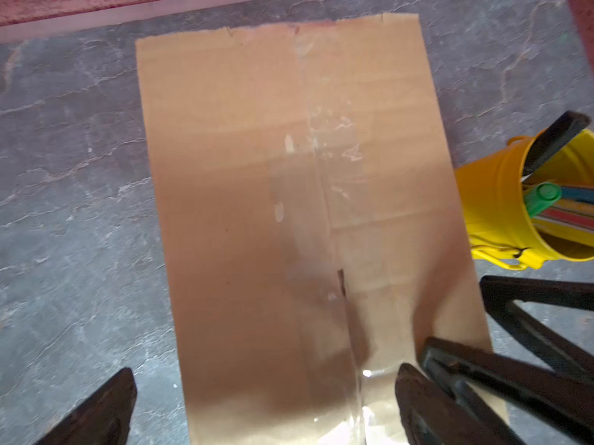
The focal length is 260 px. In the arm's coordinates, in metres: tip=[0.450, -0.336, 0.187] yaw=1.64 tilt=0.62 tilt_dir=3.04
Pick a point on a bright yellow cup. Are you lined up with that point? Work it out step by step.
Bright yellow cup: at (493, 210)
Spot straight below the gripper: (262, 378)
Gap right in the image ≈ 0.189 m
Gap up in the image ≈ 0.080 m
Image right, in the arm's axes = (cos(yaw), sin(yaw)) = (cos(1.64), sin(1.64)) = (-0.069, 0.998)
Image up, in the arm's axes = (-sin(yaw), cos(yaw)) = (-0.998, -0.069)
Move = gap right · image right + gap up · image up = 0.189 · (-0.069, 0.998) + 0.080 · (-0.998, -0.069) = (-0.093, 0.183) m
Goal = tip + move = (0.450, -0.336) + (-0.093, 0.183) = (0.357, -0.153) m
Length of the move = √((-0.093)² + 0.183²) = 0.205 m
Lined up (within 0.02 m)? 0.205 ≥ 0.02, so no
